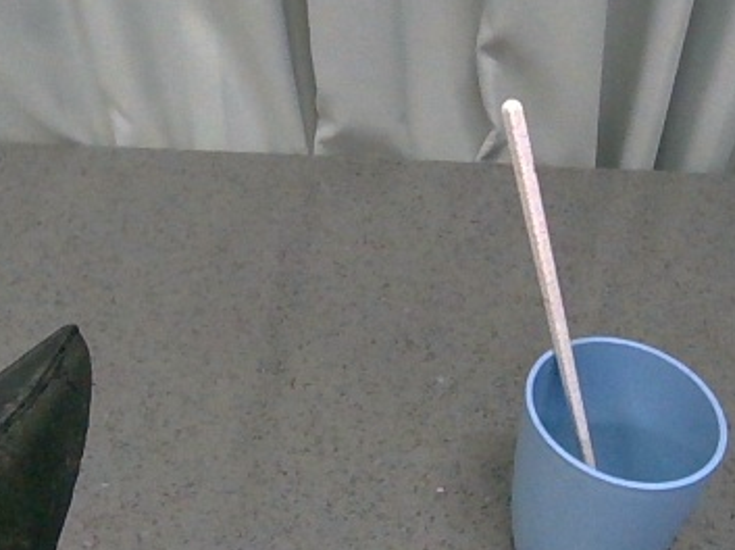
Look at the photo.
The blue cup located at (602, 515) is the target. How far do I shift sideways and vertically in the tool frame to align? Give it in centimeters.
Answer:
8.5 centimeters right / 19.6 centimeters down
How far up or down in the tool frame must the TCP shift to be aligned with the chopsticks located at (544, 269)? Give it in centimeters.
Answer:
11.1 centimeters down
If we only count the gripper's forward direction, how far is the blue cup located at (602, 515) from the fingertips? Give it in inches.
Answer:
5.4 inches
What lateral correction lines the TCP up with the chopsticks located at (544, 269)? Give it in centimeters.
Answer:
6.2 centimeters right
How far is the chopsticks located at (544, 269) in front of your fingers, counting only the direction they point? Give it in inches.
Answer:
7.1 inches
